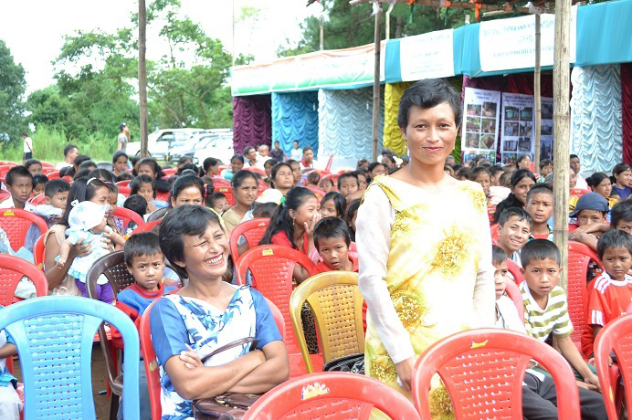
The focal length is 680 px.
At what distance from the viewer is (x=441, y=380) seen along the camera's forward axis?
2.20 metres

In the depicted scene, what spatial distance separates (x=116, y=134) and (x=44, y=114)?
4.05 m

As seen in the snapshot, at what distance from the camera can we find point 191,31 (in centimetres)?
3312

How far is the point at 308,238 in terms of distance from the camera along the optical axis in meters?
4.84

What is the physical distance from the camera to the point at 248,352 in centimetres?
241

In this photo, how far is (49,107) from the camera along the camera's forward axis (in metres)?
33.9

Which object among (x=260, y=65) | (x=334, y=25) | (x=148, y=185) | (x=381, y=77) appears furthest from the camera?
(x=334, y=25)

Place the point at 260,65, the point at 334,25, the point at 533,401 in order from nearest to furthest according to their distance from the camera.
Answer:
the point at 533,401 → the point at 260,65 → the point at 334,25

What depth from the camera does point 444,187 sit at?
217cm

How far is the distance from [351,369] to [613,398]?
3.21 ft

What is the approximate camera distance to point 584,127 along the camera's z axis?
39.8ft

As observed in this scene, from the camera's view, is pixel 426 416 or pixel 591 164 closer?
pixel 426 416

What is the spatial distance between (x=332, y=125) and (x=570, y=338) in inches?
667

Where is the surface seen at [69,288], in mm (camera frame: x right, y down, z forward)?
(-1461, 469, 4051)

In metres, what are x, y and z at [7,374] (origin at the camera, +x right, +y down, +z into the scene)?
(-1.28, 0.68, 2.83)

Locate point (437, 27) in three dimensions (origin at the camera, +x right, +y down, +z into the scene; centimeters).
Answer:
(453, -681, 2552)

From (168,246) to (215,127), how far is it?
127 feet

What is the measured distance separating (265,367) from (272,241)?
2.40 m

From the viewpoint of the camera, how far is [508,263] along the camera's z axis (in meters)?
3.98

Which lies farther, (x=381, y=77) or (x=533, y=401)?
(x=381, y=77)

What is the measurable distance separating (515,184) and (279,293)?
3.00 meters

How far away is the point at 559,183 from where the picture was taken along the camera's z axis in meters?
3.91
